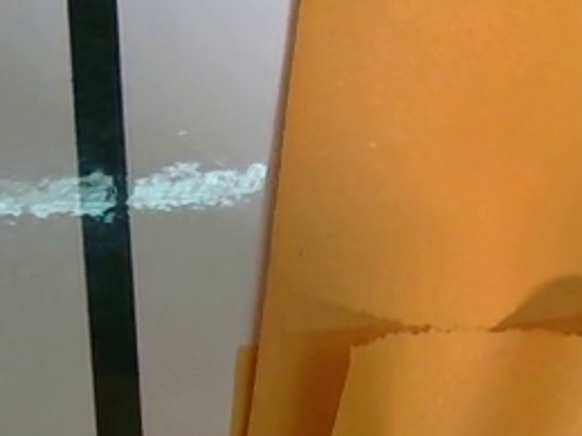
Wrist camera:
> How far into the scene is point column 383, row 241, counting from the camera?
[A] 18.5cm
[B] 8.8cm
B
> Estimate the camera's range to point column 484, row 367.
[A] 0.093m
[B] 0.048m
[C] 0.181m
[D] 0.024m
A
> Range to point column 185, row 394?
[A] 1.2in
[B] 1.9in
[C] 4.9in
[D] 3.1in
D
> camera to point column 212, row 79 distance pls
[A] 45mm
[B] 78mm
B
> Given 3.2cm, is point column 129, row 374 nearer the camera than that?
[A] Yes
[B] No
B
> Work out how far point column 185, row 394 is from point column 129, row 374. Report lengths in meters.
0.006m
